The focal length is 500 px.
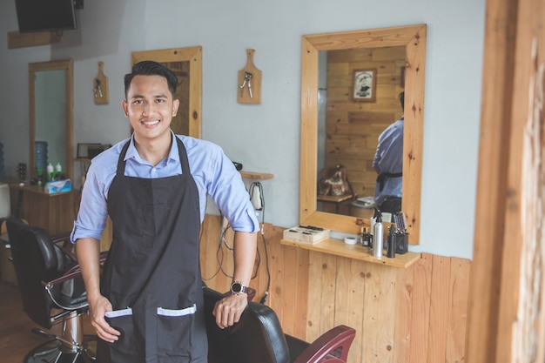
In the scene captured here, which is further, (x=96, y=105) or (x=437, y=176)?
(x=96, y=105)

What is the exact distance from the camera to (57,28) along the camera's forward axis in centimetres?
383

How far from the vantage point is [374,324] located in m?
2.66

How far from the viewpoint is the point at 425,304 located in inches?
98.7

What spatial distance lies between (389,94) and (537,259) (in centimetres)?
195

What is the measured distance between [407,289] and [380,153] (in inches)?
27.7

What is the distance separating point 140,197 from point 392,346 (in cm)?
166

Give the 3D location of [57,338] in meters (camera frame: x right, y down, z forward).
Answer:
(-1.26, 0.92, 2.95)

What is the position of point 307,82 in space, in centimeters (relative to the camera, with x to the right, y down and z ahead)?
(20, -55, 279)

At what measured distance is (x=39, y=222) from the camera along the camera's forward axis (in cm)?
454

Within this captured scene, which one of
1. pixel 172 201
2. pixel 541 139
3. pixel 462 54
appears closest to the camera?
pixel 541 139

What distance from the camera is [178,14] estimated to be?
3346mm

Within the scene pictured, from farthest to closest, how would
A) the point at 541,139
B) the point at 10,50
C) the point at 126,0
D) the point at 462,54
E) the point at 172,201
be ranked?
the point at 10,50 → the point at 126,0 → the point at 462,54 → the point at 172,201 → the point at 541,139

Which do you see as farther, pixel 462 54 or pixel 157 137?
pixel 462 54

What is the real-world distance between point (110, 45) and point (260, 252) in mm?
2013

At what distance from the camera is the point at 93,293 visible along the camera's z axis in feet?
5.50

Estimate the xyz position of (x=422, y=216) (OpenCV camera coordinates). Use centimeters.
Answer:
(74, 17, 248)

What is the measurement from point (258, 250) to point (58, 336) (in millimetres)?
1435

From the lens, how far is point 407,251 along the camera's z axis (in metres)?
2.48

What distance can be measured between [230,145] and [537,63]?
2.63 metres

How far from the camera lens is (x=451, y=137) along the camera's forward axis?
2363 millimetres

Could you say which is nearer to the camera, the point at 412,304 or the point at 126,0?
the point at 412,304

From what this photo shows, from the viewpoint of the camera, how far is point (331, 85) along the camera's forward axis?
2.71 metres
